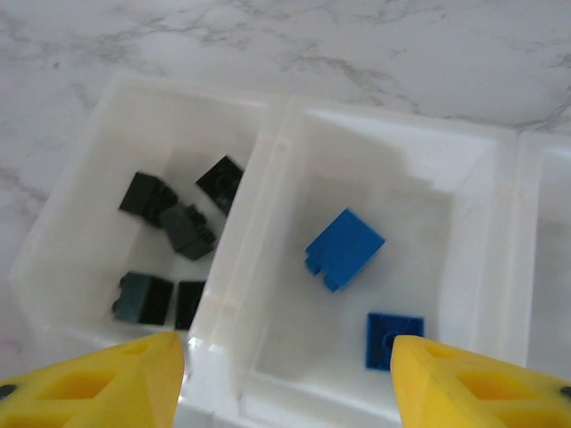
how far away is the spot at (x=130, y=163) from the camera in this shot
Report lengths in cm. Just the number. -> 24.8
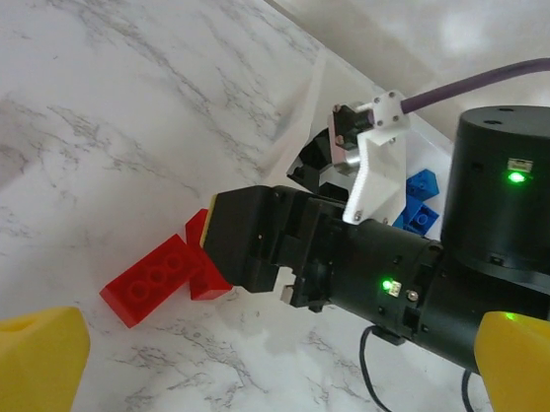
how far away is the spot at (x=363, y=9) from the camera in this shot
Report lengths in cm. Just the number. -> 56.0
